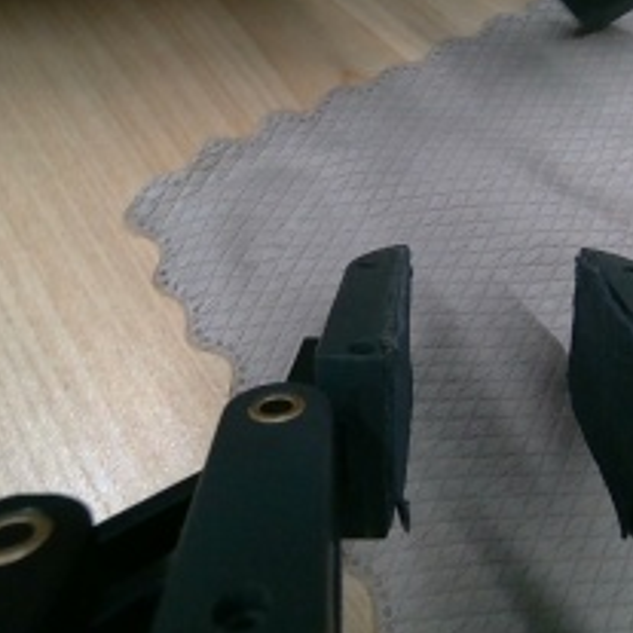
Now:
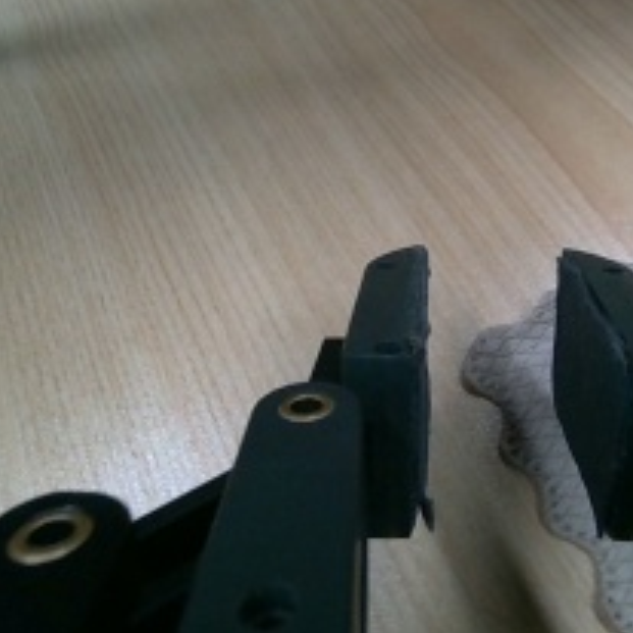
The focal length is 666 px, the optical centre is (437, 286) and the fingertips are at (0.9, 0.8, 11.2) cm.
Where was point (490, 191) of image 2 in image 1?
[178, 62]
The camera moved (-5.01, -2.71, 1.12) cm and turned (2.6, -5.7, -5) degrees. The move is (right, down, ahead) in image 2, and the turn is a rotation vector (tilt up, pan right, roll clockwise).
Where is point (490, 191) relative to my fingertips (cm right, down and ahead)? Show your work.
Same point in image 1: (178, 62)
Lens distortion: small
Corrected for the turn = (178, 62) rotated by (-2.6, 5.7, 5) degrees = (273, 84)
Shift in x = 273 - 490 = -217 px
Pixels from centre = 273 - 437 = -164 px
Depth = (focal length · move right - pixels from centre · move ahead) / shift = (666 · (-5.01) - (-164) · 1.12) / (-217) = (-3336.66 - (-183.68)) / (-217) = -3152.98 / (-217) = 14.5 cm
Right of the camera = (x - centre x) · depth / focal length = (490 - 437) · 14.5 / 666 = 1.2 cm
Down from the camera = (y - centre y) · depth / focal length = (191 - 286) · 14.5 / 666 = -2.1 cm
From the fingertips = (right, down, depth) - fingertips = (1.2, -2.1, 14.5) - (0.9, 0.8, 11.2) = (0.3, -2.9, 3.3) cm
Would closing now pinch that exact spot? no
